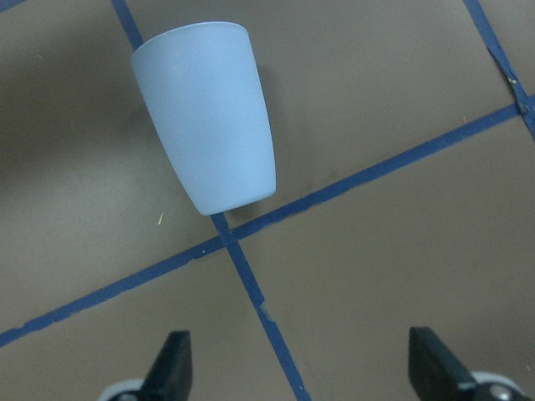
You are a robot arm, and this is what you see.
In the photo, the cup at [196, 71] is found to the left of the gripper.
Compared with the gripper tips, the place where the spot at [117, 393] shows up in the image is lower.
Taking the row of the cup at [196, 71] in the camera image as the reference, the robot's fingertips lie below it.
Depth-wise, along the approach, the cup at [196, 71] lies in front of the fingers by 0.071 metres.
